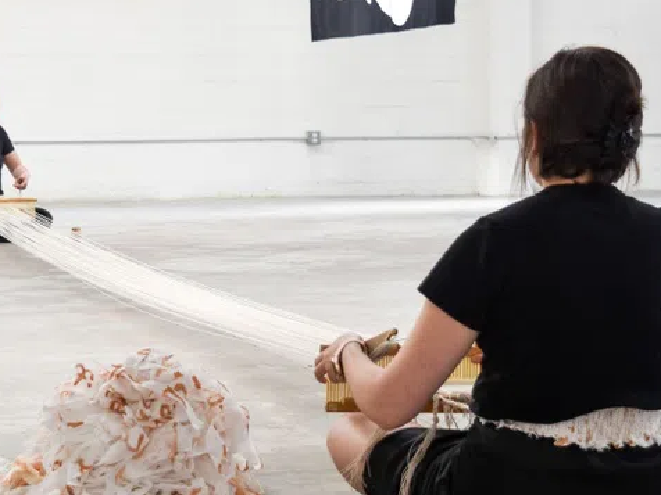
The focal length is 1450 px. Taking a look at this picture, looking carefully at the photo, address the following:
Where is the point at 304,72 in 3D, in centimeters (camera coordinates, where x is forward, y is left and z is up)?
(1429, 25, 173)

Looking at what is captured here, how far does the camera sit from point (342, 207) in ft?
41.6

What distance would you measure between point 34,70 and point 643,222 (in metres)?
11.9

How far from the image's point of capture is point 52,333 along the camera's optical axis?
4.96 m

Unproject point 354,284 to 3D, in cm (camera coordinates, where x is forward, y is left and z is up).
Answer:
(650, -11, -17)

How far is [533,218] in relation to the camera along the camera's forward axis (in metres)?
2.10

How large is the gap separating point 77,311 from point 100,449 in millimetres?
3019

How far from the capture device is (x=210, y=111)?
14065mm

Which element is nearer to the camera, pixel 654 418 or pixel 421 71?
pixel 654 418

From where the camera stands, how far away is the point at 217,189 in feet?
46.5

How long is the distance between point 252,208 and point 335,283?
19.6 feet

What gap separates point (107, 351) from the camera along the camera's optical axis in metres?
4.57

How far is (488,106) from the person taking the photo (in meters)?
14.8

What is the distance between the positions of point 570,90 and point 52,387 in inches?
88.8

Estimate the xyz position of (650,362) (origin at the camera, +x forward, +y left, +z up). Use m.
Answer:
(2.18, -0.47, -0.17)

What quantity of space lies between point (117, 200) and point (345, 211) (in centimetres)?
274

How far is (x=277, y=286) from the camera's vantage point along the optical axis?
21.1 ft

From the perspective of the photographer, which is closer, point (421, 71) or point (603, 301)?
point (603, 301)

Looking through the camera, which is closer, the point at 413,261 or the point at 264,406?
the point at 264,406

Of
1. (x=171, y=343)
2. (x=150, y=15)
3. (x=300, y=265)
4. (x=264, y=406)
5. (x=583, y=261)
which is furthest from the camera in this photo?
(x=150, y=15)

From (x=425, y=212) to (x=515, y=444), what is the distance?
9695 mm

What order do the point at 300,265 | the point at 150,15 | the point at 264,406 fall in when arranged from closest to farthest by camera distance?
the point at 264,406
the point at 300,265
the point at 150,15

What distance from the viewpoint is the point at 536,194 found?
2137mm
